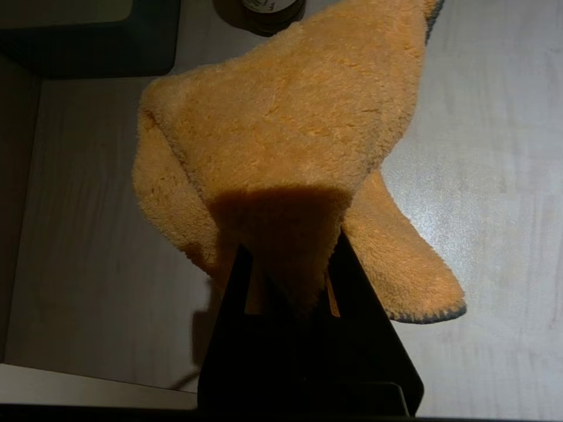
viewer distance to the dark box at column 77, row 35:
328 millimetres.
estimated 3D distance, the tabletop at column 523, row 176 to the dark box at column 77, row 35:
413 millimetres.
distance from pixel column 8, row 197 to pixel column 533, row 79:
520 millimetres.
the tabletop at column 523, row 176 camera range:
348 millimetres.
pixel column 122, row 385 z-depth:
363 millimetres.
